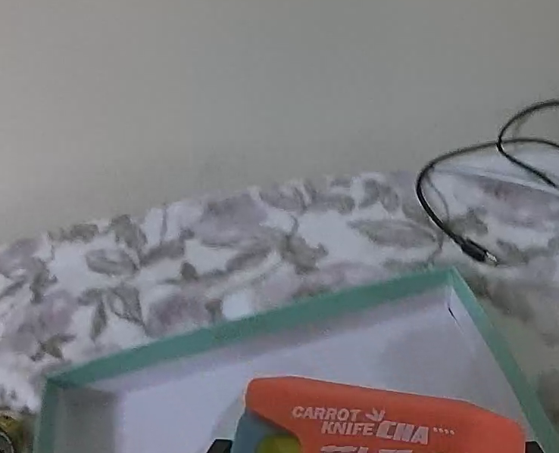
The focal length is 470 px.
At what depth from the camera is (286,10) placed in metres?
0.341

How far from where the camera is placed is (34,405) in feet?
0.814

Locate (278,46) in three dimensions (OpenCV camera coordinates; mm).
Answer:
(-6, -146, 358)

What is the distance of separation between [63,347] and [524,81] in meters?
0.420

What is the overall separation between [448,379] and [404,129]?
9.79 inches

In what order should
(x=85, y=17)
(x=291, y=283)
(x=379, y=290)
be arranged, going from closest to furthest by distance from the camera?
(x=379, y=290) → (x=291, y=283) → (x=85, y=17)

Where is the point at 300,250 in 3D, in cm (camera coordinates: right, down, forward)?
(1.4, 1.6, 30.9)

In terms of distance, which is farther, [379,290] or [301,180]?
[301,180]

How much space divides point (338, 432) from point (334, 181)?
284 millimetres

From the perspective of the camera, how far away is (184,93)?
0.379 meters

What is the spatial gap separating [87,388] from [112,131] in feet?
0.789

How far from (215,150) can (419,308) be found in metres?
0.243

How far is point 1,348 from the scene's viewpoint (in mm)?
297

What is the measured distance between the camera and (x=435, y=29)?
1.127 feet

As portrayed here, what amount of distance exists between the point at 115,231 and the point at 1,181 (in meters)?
0.163

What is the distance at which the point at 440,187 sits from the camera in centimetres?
34.2

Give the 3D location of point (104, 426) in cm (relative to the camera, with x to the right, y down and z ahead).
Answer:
(-10.0, 10.2, 22.5)

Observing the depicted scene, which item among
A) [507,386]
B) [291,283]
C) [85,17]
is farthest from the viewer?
[85,17]

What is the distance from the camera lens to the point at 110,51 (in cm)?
35.6

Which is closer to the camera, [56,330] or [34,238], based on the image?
[56,330]

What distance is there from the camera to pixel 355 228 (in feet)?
1.043

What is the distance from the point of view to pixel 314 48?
358mm

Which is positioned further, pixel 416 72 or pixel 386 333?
pixel 416 72
